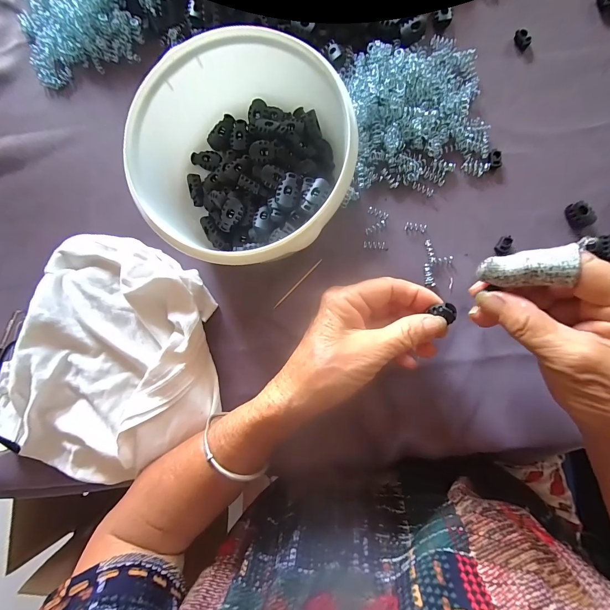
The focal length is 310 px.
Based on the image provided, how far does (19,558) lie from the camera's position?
53.4cm

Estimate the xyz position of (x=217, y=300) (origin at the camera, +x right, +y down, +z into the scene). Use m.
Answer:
(-0.082, -0.004, 0.287)

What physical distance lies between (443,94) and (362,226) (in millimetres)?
128

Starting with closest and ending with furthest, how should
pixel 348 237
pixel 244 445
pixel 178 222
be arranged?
pixel 244 445 → pixel 178 222 → pixel 348 237

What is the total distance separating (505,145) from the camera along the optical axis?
0.271m

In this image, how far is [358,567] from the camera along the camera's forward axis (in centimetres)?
21.4

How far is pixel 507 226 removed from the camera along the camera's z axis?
264 mm

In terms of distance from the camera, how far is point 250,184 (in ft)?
0.826

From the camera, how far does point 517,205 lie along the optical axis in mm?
265

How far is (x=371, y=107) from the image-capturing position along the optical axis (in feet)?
0.855

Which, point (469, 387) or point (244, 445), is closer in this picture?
point (244, 445)

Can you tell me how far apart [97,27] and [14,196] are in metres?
0.178

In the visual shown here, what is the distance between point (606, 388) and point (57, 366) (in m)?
0.382

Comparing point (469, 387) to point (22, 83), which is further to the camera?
point (22, 83)

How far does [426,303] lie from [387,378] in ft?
0.258

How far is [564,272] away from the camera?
0.164 metres

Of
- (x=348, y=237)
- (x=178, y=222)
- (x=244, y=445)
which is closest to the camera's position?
(x=244, y=445)

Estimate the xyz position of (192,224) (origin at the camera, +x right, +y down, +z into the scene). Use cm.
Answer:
(-9.8, -7.1, 27.0)

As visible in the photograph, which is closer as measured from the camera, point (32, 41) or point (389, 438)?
point (389, 438)

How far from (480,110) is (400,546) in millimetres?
364

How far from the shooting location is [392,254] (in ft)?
0.901

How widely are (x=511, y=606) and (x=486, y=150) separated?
0.319 m

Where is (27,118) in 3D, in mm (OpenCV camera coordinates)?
(-276, -186, 307)
